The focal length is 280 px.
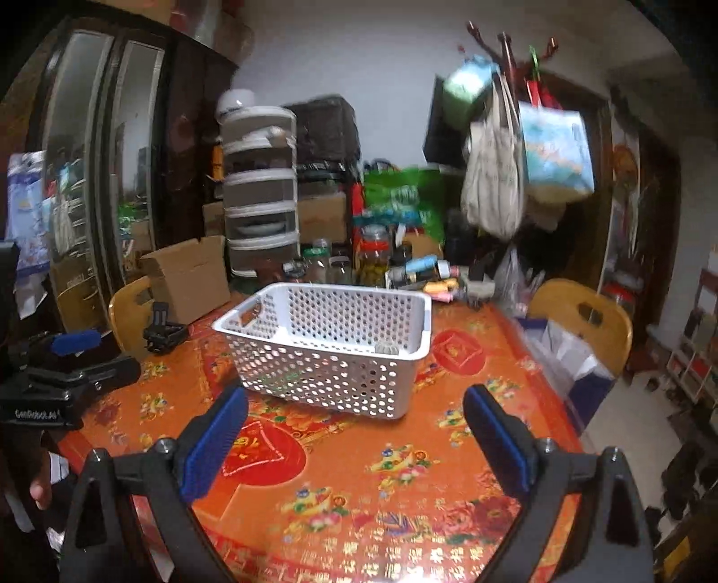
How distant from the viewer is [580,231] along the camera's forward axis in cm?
99.7

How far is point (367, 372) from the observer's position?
0.321 metres

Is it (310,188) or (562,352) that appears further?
(310,188)

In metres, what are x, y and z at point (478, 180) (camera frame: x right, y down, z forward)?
(0.435, -0.451, 0.829)

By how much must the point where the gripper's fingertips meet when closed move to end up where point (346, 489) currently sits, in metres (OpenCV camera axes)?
(-0.011, 0.175, 0.141)

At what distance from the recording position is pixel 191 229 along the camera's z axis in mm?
1177

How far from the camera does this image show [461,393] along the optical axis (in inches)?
16.30

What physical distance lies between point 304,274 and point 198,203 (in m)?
0.940

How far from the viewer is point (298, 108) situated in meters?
1.028

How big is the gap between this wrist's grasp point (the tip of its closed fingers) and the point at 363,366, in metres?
0.194

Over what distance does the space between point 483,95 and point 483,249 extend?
0.707 metres

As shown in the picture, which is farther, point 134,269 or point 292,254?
point 134,269

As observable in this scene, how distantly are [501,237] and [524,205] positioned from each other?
0.146 meters

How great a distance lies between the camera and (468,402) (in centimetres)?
10.5

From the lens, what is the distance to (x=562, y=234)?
0.901 m

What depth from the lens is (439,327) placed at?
0.623m

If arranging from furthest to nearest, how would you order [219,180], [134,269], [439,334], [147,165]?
[134,269] → [219,180] → [147,165] → [439,334]

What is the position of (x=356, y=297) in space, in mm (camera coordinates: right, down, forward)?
(2, -19, 512)

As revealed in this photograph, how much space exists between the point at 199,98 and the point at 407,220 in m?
1.305

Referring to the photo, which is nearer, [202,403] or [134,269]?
[202,403]

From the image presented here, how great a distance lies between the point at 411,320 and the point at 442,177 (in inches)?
42.59

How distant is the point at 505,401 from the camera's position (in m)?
0.385

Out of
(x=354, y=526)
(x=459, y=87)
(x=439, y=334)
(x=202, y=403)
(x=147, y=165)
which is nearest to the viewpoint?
(x=354, y=526)

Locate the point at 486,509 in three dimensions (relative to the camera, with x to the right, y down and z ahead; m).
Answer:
(0.149, 0.229, 0.223)

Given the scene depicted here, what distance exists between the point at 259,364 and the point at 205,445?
30.6 centimetres

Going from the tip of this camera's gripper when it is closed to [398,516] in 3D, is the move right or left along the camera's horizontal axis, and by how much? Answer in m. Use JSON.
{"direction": "right", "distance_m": 0.045}

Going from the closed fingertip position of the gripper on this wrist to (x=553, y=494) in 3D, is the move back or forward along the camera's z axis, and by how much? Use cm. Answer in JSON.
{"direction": "back", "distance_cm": 8.4}
